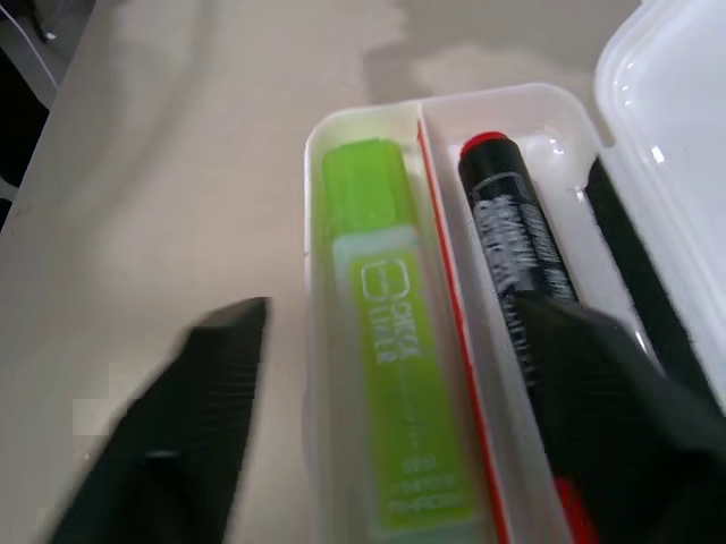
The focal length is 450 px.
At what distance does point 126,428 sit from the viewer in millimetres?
62

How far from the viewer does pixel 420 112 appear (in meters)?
0.159

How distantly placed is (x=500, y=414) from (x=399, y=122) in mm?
106

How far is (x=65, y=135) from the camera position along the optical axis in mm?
206

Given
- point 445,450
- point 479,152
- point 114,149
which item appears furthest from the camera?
point 114,149

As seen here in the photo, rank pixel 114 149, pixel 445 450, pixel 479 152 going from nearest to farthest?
pixel 445 450 < pixel 479 152 < pixel 114 149

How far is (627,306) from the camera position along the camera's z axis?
12.6 cm

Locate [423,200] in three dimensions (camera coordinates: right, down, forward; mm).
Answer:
(23, -24, 148)

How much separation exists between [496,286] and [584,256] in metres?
0.036

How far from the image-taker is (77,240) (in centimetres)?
17.1

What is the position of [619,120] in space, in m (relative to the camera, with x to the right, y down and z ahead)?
(0.081, -0.046, 0.134)

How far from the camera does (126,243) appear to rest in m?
0.166

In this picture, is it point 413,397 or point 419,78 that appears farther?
point 419,78

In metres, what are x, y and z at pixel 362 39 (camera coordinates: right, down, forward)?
(0.003, -0.110, 0.209)

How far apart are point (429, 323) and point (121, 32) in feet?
0.801

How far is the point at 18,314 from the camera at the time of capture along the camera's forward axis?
0.157 meters

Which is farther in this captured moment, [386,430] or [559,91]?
[559,91]

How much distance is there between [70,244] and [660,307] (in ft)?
0.654

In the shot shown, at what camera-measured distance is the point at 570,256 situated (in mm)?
138

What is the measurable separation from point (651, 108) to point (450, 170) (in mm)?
62

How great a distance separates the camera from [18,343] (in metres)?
0.151

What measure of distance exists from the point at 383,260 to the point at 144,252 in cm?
9.1

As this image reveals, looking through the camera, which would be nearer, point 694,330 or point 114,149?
point 694,330
